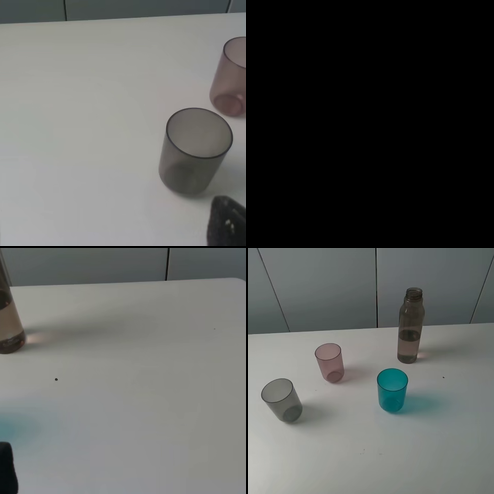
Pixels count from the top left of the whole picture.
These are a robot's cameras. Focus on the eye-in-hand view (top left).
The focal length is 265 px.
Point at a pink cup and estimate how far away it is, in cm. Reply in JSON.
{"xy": [237, 75], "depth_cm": 41.0}
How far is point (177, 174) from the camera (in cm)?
34.7
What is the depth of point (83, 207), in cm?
37.3
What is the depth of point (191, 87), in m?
0.515
